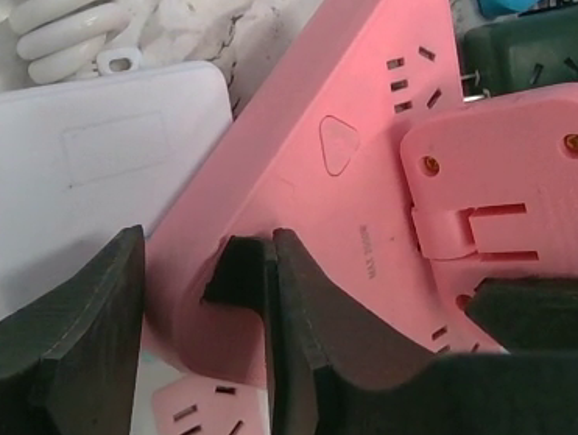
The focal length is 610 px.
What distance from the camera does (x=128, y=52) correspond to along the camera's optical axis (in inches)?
6.79

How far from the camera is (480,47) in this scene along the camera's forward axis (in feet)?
0.84

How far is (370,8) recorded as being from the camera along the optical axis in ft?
0.56

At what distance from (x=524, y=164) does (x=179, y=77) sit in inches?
3.58

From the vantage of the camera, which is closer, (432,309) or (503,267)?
(503,267)

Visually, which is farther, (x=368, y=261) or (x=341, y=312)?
(x=368, y=261)

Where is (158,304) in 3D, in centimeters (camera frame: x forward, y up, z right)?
(14.4, -2.0, -3.1)

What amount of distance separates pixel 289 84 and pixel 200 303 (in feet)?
0.21

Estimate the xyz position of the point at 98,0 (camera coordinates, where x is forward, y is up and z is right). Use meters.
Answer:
(0.158, 0.059, -0.052)

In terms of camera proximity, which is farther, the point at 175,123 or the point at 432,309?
the point at 432,309

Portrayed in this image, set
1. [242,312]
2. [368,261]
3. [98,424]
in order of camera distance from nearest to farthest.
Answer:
1. [98,424]
2. [242,312]
3. [368,261]

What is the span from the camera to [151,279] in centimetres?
14.8

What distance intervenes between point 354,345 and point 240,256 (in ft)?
0.22

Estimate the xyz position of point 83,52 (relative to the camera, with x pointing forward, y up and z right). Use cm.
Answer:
(15.7, 4.4, -5.5)

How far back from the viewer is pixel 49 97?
0.14 m

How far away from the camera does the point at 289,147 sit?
153 mm

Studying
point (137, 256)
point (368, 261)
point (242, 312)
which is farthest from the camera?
point (368, 261)

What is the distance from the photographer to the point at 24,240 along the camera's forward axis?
14.2cm

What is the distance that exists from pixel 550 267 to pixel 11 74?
152mm

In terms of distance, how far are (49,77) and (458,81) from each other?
0.399ft

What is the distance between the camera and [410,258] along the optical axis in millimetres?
182

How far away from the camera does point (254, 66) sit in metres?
0.22

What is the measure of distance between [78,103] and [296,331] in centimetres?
9.1
